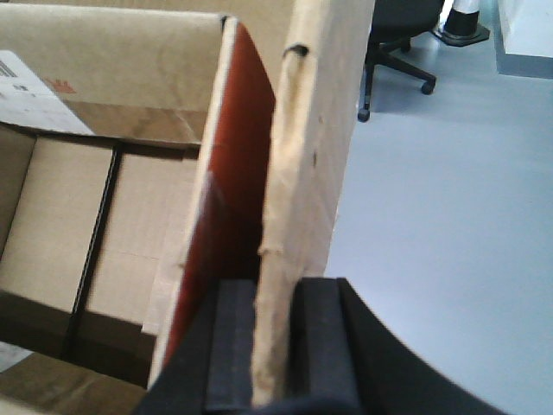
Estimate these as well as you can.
what is distance of the red panel located at column 233, row 172 to the camera
Reply in plain English.

Maybe 14.6 cm.

What's the camera depth reading for point column 467, row 401? Reply in plain English.

6.2 cm, roughly.

If you measured from the camera, would point column 153, row 398 or point column 445, row 322 be closer? Reply in plain English.

Point column 153, row 398, I think.

Point column 371, row 297 is how far from the camera? Reply in plain English.

Depth: 127.3 cm.

In this picture, how far from the camera is point column 467, row 345? Reply in plain English.

The depth is 120.2 cm.

Can you estimate how far the red panel located at column 233, row 172 is from point column 371, row 297? Reply in plain English.

About 121.3 cm apart.

